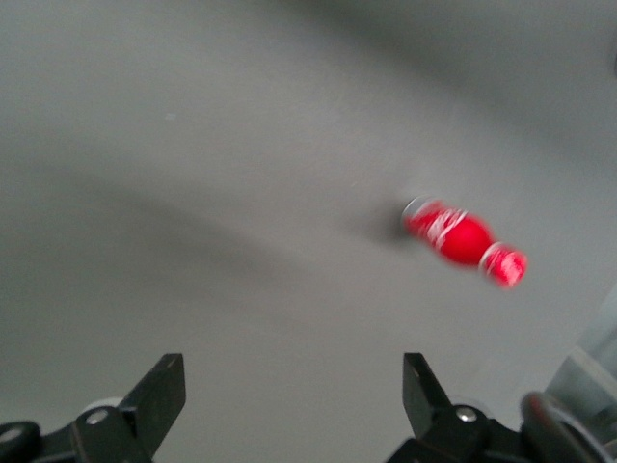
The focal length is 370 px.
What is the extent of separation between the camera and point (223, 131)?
1.337 feet

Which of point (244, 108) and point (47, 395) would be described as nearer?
point (244, 108)

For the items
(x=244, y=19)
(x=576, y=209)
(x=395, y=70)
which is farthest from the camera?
(x=576, y=209)

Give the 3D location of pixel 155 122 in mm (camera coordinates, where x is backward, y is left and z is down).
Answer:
(-397, 169, -117)

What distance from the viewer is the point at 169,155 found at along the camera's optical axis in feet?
1.334

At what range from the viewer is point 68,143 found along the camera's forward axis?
0.390m

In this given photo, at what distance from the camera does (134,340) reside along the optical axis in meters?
0.452

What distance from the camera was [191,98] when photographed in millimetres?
396

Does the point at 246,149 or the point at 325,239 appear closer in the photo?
the point at 246,149

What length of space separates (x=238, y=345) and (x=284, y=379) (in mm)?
80

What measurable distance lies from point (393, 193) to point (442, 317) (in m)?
0.193

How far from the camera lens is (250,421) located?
502mm

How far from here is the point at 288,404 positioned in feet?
1.655

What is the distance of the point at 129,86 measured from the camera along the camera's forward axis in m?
0.385

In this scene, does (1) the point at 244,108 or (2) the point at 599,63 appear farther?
(2) the point at 599,63

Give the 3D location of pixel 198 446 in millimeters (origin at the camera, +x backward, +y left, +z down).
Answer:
(-500, 156, 291)

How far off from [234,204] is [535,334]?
18.52 inches

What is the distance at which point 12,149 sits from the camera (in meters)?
0.385

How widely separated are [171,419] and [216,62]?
36.3 centimetres

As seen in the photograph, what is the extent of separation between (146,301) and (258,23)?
338 mm

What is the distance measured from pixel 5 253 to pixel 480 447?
0.499 metres

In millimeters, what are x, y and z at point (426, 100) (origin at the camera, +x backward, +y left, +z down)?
(-429, -132, -152)

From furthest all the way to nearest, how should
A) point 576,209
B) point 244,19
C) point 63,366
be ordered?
point 576,209 → point 63,366 → point 244,19
